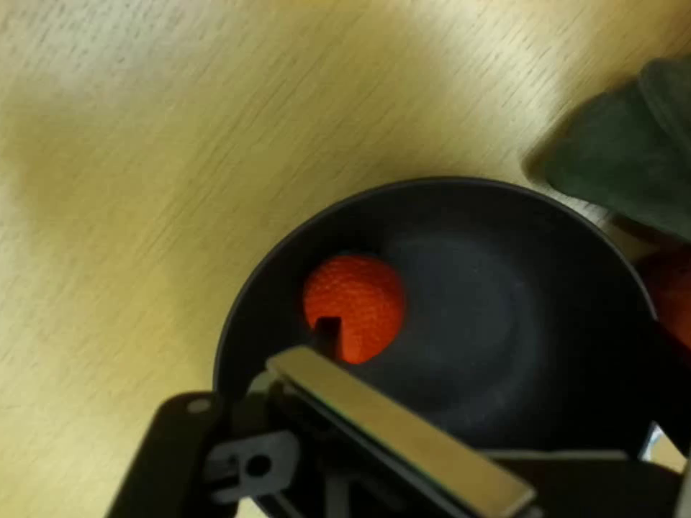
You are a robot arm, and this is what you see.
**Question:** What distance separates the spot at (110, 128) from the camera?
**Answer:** About 23.8 cm.

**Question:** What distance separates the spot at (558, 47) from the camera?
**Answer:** About 21.7 cm.

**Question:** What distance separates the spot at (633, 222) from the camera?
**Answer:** About 23.6 cm.

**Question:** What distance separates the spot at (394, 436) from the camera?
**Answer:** About 8.9 cm.

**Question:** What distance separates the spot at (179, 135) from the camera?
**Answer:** About 23.7 cm.

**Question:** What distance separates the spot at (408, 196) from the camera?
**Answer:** About 19.4 cm.

